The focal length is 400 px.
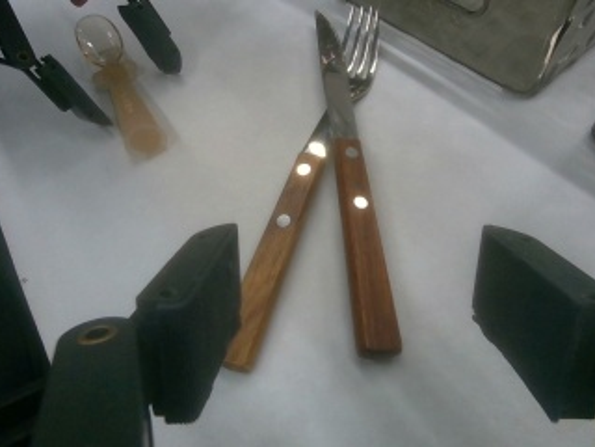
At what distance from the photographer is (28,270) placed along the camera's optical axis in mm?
195

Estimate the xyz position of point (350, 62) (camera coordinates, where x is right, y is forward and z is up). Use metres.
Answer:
(0.030, 0.229, 0.092)

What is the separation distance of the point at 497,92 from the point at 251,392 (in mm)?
183

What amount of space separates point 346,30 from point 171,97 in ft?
0.364

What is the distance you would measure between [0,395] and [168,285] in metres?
0.184

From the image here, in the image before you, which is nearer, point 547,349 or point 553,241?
point 547,349

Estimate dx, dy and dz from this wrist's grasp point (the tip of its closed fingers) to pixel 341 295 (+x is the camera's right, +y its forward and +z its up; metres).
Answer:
(0.002, 0.050, -0.020)

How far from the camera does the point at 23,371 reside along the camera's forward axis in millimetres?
207

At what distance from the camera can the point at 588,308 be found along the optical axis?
62mm

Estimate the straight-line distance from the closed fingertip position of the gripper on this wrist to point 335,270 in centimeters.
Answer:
5.7

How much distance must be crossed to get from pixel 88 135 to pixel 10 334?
0.374 feet

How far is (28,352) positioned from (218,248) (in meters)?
0.183

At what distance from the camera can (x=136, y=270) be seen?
0.607 feet

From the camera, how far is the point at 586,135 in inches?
7.03

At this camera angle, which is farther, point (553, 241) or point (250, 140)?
point (250, 140)

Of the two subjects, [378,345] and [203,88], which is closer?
[378,345]

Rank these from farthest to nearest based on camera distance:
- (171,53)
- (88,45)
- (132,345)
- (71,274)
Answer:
(88,45), (171,53), (71,274), (132,345)

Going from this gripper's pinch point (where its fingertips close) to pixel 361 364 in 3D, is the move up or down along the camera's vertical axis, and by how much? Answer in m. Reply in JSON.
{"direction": "down", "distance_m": 0.043}

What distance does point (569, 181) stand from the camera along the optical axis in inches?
6.63

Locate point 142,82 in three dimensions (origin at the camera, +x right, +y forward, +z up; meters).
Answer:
(-0.096, 0.254, 0.087)

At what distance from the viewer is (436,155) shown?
0.617ft

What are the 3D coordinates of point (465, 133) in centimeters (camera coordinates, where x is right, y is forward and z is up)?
(8.2, 19.2, 4.4)

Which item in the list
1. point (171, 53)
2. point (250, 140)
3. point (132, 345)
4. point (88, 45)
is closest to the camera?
point (132, 345)

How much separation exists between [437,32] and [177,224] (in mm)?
167

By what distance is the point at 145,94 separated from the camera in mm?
249

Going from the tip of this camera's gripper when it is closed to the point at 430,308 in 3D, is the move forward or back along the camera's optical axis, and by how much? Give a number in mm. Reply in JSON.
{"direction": "forward", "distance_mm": 41}

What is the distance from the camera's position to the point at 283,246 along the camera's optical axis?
0.165 m
